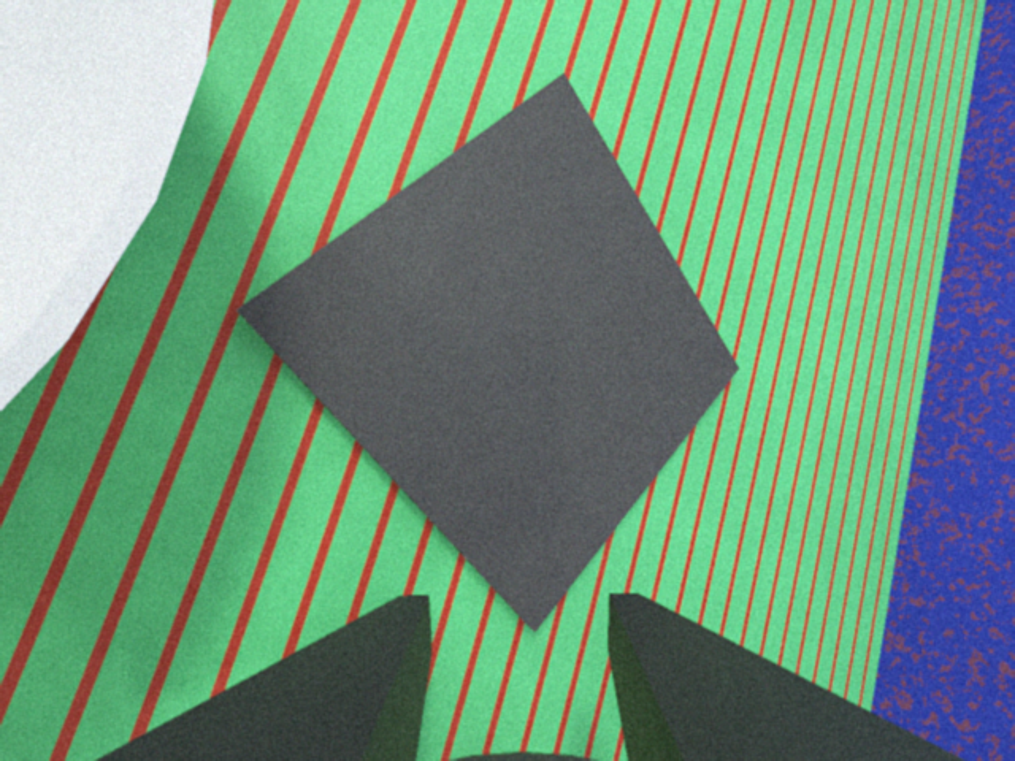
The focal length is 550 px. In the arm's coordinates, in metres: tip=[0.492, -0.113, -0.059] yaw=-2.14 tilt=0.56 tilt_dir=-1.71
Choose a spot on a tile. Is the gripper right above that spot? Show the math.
Tile: pixel (508, 346)
Spot straight below the gripper: (474, 587)
Error right in the picture: about 0.008 m
Error up in the picture: about 0.056 m
Picture right, in the arm's axes = (cos(yaw), sin(yaw)) = (cos(-2.14), sin(-2.14)) = (-0.539, -0.842)
Picture up, in the arm's axes = (-sin(yaw), cos(yaw)) = (0.842, -0.539)
Move = error right * picture right + error up * picture up = 0.008 * (-0.539, -0.842) + 0.056 * (0.842, -0.539) = (0.043, -0.037) m
New position = tip + move = (0.492, -0.113) + (0.043, -0.037) = (0.535, -0.150) m
Distance to move = sqrt(0.043^2 + (-0.037)^2) = 0.057 m
Lined up (within 0.02 m)? 0.057 >= 0.02, so no
